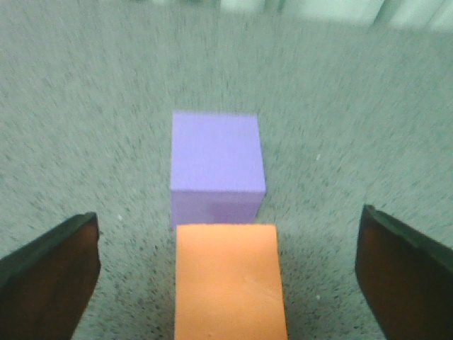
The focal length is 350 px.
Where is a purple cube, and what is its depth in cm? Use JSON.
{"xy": [216, 166], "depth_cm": 22.1}
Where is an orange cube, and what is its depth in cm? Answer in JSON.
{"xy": [230, 280], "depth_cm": 18.4}
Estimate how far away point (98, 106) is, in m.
0.312
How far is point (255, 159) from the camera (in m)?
0.228
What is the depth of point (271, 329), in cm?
17.4
